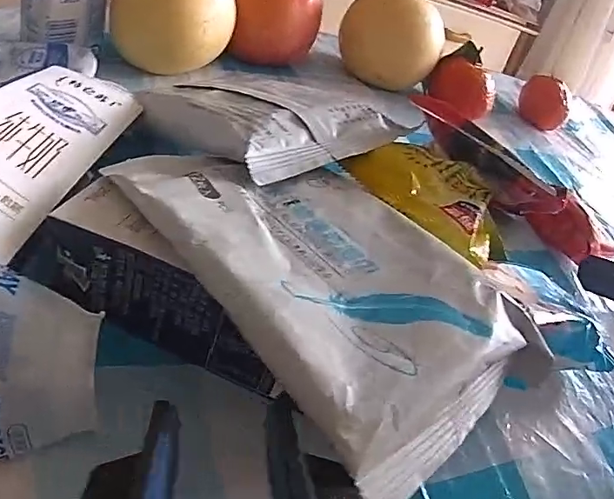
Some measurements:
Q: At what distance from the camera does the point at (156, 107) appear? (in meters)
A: 0.242 meters
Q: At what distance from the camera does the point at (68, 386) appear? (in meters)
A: 0.132 meters
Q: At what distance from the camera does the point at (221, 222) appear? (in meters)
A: 0.157 meters
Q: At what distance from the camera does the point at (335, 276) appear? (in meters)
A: 0.149 meters
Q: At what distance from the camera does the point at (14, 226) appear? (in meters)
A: 0.155 meters
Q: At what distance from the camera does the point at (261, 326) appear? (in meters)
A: 0.123 meters
